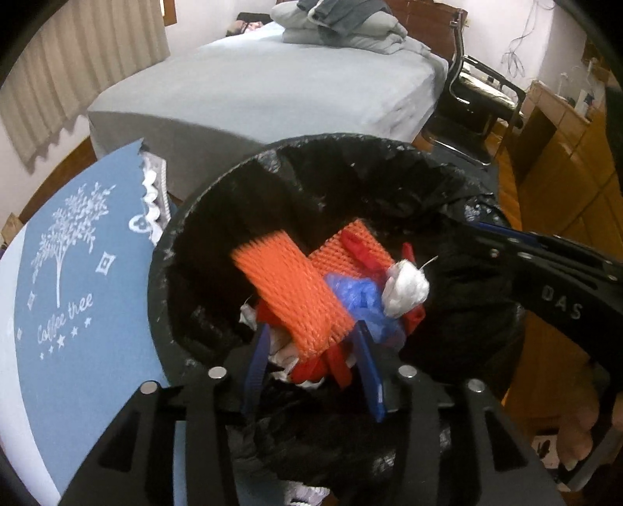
[INFO] the surface at x=405, y=163 depth from viewpoint: 10.0 inches.
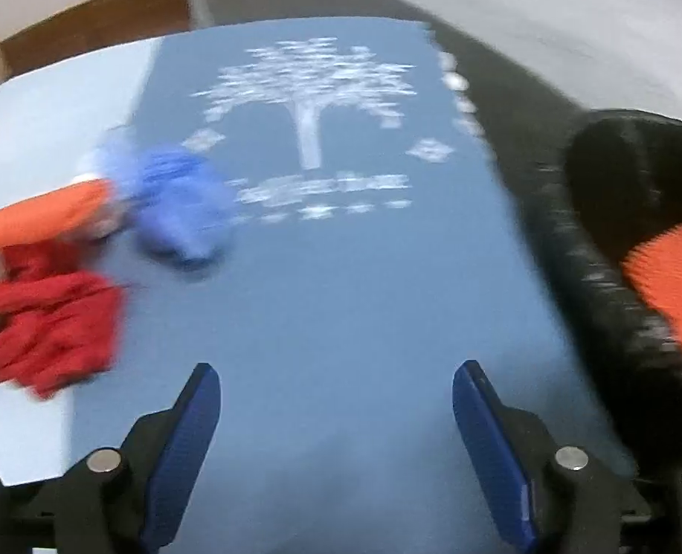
[INFO] the surface at x=273, y=201 depth from viewpoint: 12.7 inches.
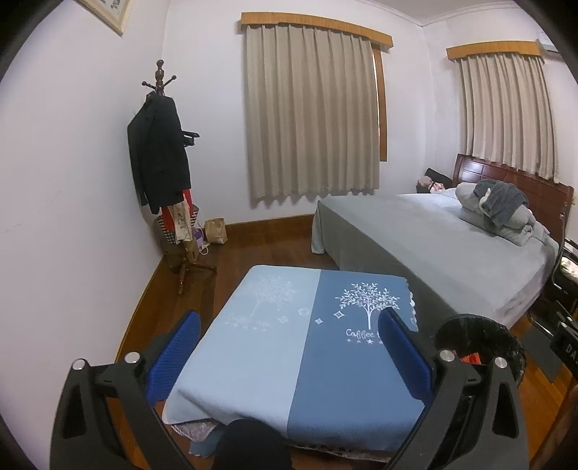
[INFO] the surface at x=474, y=290 depth from viewpoint: 26.1 inches.
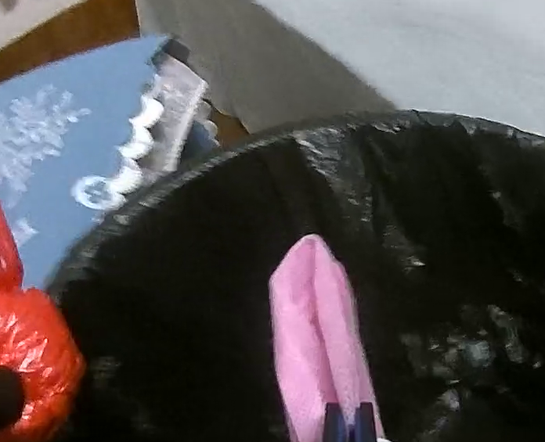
[INFO] the surface at x=206, y=311 depth from viewpoint: 11.4 inches.
